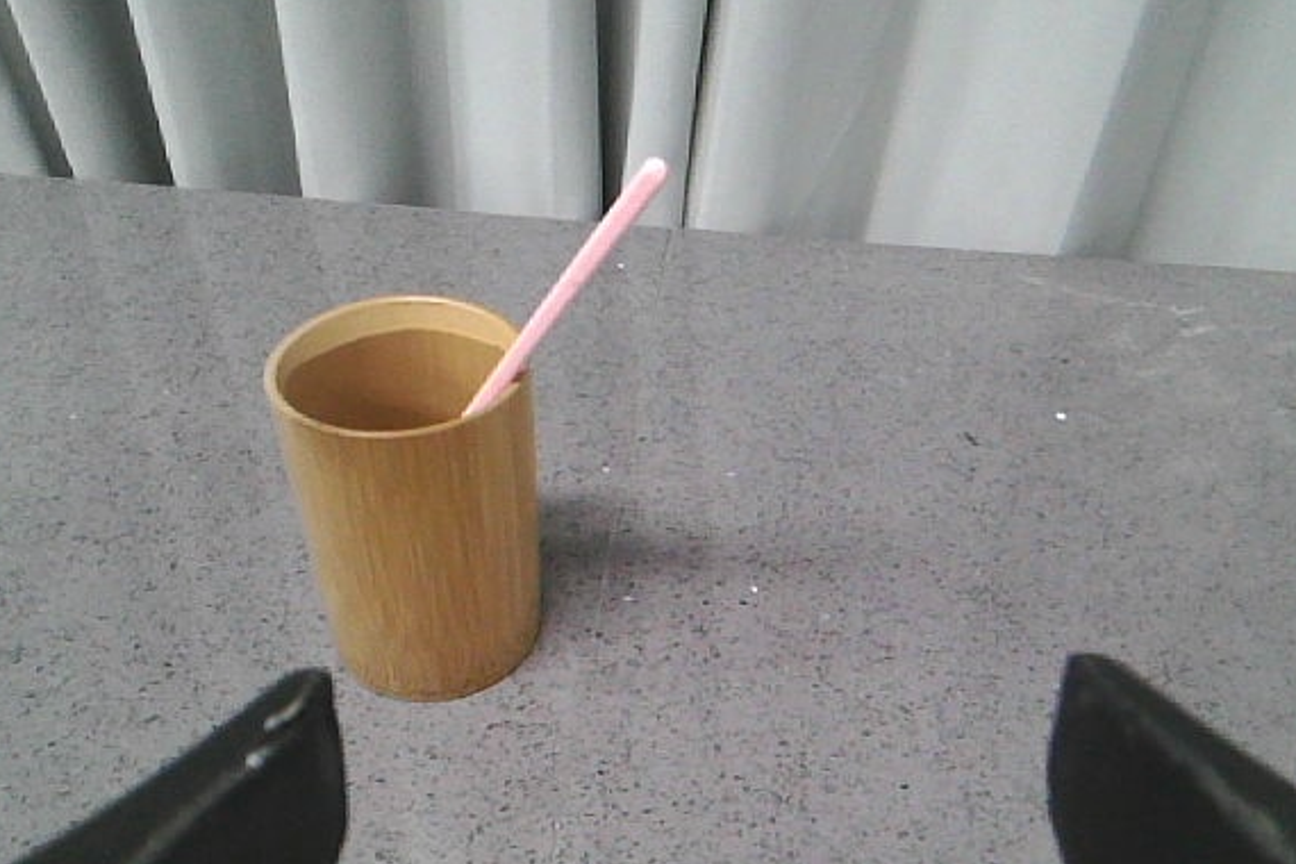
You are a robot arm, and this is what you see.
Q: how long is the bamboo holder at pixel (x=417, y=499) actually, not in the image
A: 0.15 m.
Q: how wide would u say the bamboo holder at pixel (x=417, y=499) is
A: 0.08 m.
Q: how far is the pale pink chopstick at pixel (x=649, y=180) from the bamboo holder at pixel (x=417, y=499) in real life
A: 0.12 m.
